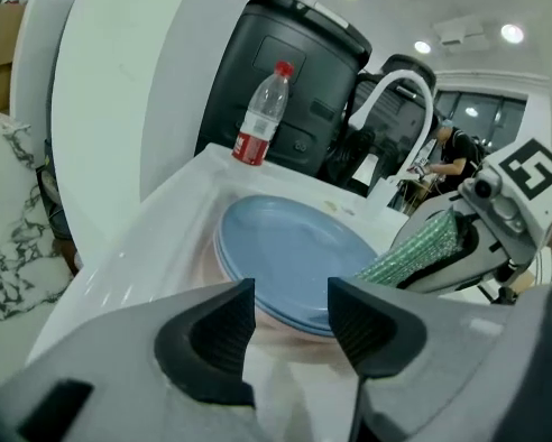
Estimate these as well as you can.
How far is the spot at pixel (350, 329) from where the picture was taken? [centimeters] 8.6 centimeters from the camera.
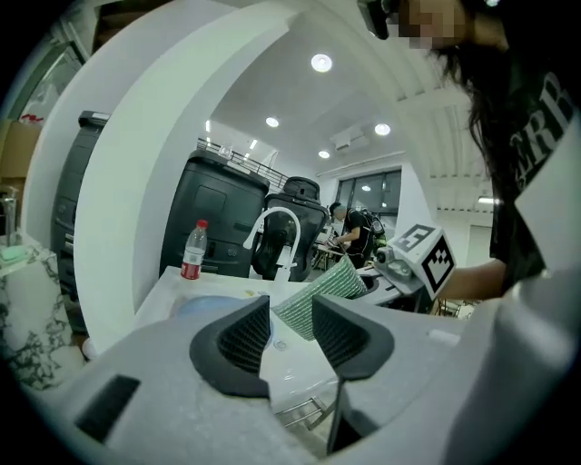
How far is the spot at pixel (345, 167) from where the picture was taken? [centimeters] 652.4 centimeters from the camera.
